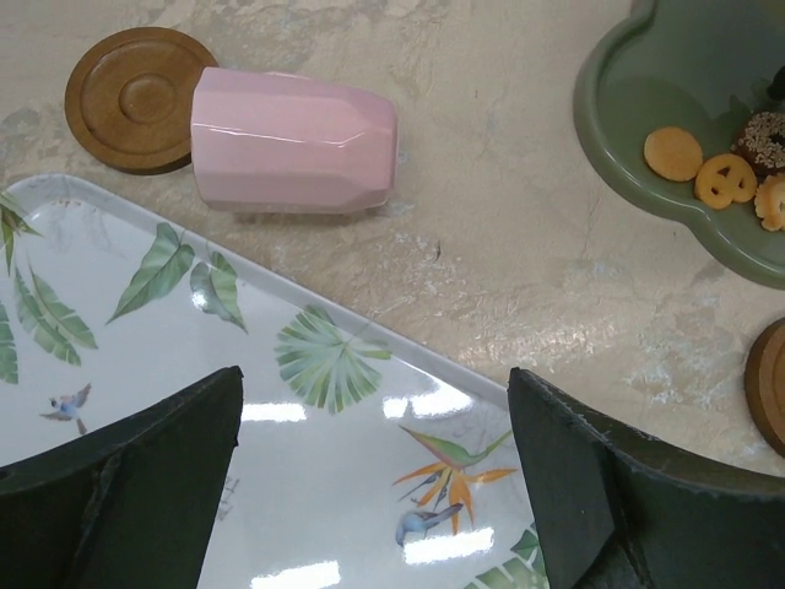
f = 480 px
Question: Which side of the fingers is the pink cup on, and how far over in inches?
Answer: 2.1 inches to the left

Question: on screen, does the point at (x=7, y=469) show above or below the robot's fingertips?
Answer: Below

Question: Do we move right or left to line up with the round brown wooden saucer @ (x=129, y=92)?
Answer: Left

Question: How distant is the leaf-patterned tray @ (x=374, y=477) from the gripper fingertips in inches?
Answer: 6.6 inches

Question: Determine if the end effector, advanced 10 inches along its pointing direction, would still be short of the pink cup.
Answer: Nope

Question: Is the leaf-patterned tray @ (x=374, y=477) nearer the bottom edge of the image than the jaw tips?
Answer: Yep

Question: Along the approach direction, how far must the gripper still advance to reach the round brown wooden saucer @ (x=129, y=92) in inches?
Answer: 9.9 inches

